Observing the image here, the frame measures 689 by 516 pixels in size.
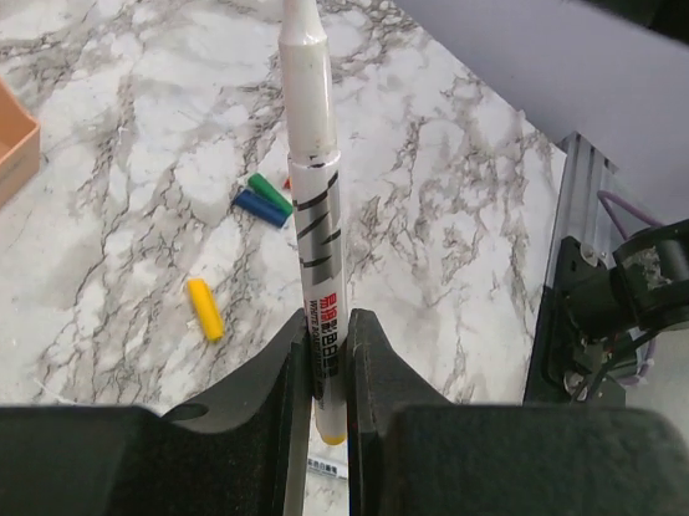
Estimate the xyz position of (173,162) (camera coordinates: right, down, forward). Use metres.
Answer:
(-0.126, -0.071, 0.362)

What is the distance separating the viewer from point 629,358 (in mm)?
529

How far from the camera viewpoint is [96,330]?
289 mm

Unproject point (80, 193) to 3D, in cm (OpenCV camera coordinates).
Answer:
(-17.2, -4.2, 31.9)

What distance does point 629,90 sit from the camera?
623 mm

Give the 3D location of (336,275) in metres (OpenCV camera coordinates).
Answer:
(-0.002, 0.004, 0.105)

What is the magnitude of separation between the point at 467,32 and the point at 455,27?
0.64 inches

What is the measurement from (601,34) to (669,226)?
0.308 metres

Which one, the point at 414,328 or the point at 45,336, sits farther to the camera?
the point at 414,328

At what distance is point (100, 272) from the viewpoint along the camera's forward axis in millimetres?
304

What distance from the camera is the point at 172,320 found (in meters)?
0.313

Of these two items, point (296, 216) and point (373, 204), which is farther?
point (373, 204)

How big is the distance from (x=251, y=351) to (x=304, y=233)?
0.249 meters

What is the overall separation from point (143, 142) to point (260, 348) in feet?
0.566

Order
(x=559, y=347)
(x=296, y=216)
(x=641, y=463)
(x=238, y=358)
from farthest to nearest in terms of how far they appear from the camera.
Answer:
(x=559, y=347)
(x=238, y=358)
(x=296, y=216)
(x=641, y=463)

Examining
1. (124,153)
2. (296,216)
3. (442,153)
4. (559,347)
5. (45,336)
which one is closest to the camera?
(296,216)

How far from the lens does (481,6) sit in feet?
2.016

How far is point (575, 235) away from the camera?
0.589m

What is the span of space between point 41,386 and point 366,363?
24.1cm

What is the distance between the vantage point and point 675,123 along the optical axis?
631 millimetres

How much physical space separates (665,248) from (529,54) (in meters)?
0.350

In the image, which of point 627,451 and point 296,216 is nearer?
point 627,451

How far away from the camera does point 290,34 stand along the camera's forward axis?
74 mm
